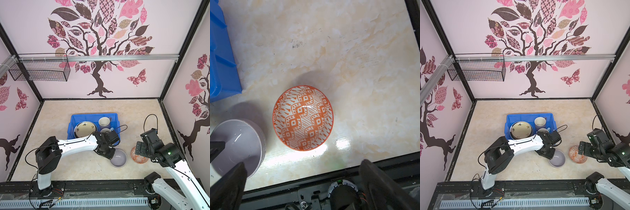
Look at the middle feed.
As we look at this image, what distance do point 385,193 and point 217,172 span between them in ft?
0.94

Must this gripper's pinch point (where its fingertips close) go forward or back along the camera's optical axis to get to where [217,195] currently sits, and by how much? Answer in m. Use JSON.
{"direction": "back", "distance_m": 0.034}

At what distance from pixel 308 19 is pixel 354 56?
13.9cm

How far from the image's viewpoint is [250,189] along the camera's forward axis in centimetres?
28.6

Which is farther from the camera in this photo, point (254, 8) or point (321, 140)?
point (254, 8)

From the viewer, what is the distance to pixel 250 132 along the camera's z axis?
11.02 inches

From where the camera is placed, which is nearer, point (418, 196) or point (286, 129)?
point (286, 129)

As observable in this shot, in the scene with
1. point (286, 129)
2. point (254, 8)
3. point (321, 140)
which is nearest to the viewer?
point (321, 140)

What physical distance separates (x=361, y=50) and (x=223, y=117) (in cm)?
37.3

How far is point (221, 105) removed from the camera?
0.923 feet

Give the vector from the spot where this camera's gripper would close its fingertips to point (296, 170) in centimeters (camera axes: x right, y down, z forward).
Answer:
(-3.6, 10.0, 19.0)

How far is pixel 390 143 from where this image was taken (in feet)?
0.94

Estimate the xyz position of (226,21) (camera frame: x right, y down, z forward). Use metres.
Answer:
(-0.230, -0.204, 0.276)

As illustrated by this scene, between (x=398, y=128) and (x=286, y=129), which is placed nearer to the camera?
(x=286, y=129)

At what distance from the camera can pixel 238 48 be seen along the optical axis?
278mm

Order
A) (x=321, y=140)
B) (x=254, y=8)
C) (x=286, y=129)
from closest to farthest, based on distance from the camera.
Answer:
(x=321, y=140), (x=286, y=129), (x=254, y=8)

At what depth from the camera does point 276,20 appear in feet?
0.91

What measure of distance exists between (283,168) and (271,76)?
0.21 meters

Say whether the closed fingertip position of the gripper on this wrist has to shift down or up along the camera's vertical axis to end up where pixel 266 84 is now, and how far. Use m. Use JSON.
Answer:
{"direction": "up", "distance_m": 0.095}

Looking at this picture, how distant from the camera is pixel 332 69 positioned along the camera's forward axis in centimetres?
28.0

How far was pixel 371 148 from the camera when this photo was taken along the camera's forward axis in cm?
28.5

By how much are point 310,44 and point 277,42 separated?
8.2cm

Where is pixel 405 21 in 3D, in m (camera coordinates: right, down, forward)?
(0.200, -0.174, 0.277)

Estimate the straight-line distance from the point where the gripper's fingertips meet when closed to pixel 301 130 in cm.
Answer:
17.2

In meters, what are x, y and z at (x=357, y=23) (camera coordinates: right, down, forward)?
(0.098, -0.178, 0.278)

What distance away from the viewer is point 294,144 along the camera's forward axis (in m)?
0.23

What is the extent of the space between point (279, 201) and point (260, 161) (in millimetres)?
134
